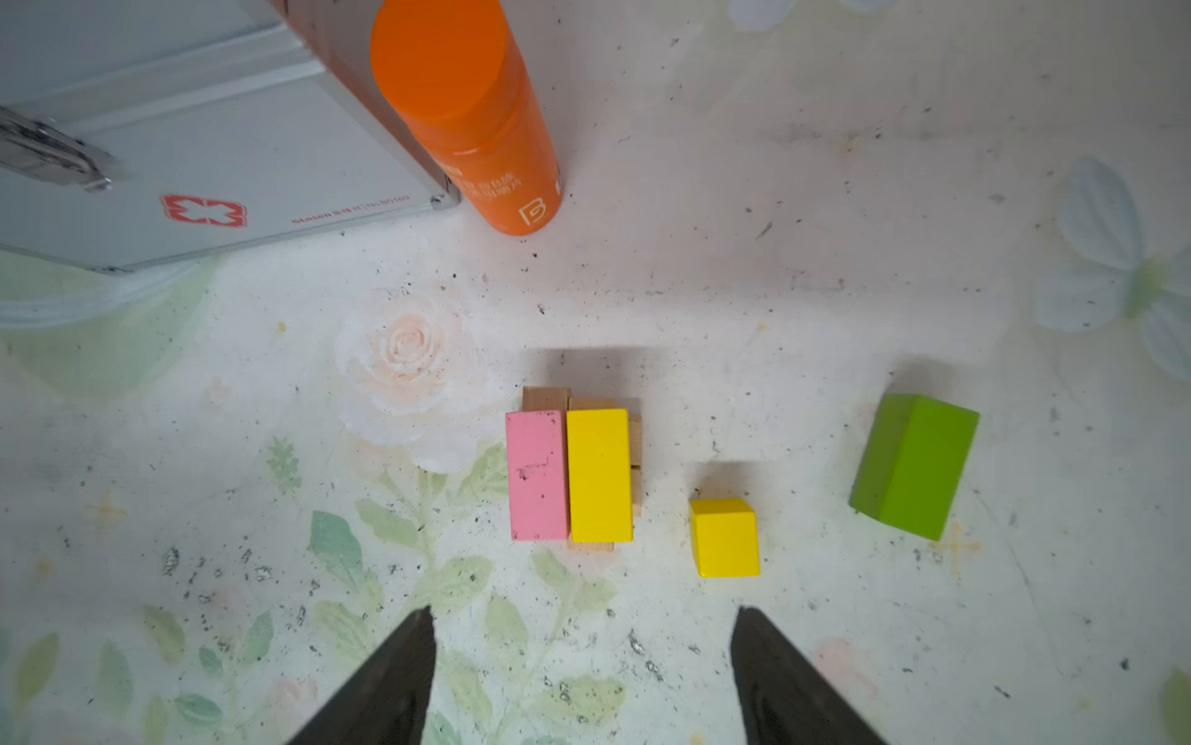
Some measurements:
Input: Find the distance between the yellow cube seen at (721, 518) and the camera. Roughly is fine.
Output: Around 0.21 m
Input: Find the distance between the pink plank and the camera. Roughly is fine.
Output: Around 0.20 m
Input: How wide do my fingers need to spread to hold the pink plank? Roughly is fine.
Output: Around 0.03 m
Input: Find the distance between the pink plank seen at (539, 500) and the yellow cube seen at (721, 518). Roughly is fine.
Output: Around 0.09 m
